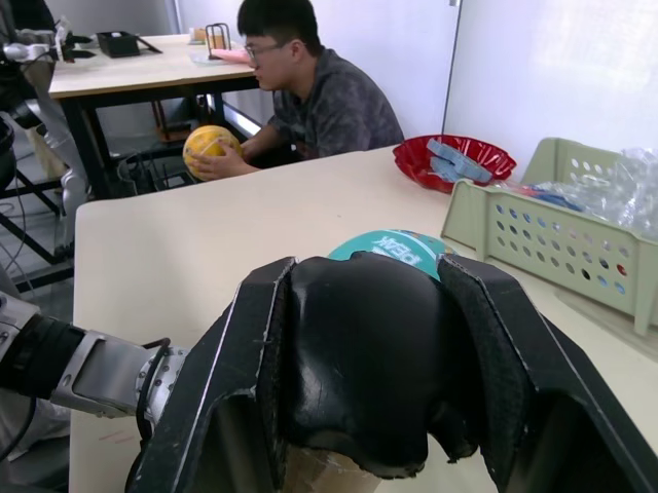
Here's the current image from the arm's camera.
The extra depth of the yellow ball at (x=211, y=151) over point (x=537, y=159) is 21 inches.
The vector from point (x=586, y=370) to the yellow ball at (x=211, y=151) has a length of 51 inches.
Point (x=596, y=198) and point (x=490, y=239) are 7 inches apart.
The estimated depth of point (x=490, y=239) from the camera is 22 inches.
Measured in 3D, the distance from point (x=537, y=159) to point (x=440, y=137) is 10 inches.
